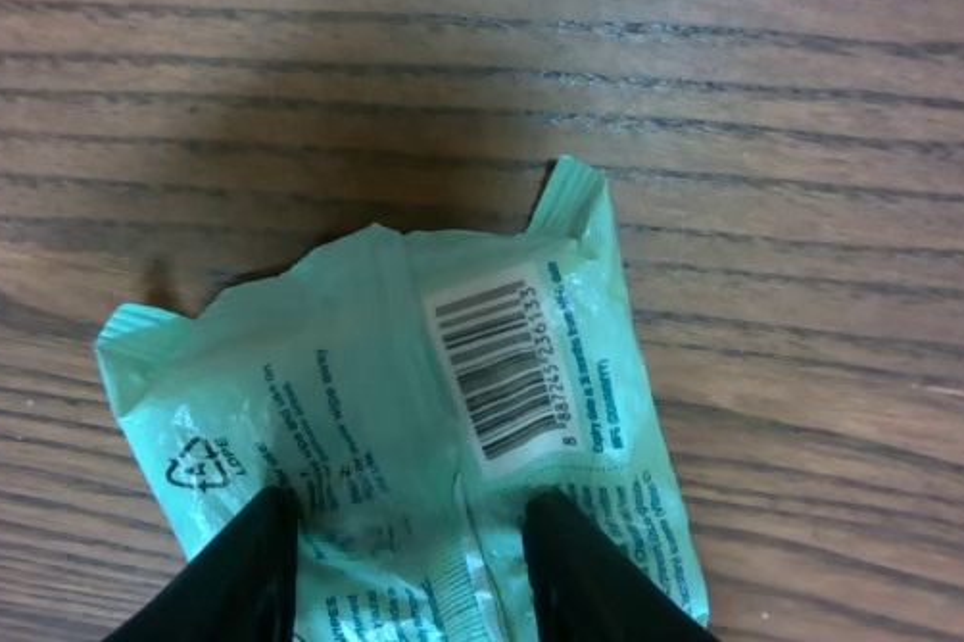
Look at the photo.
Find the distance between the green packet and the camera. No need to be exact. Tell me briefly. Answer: Around 0.09 m.
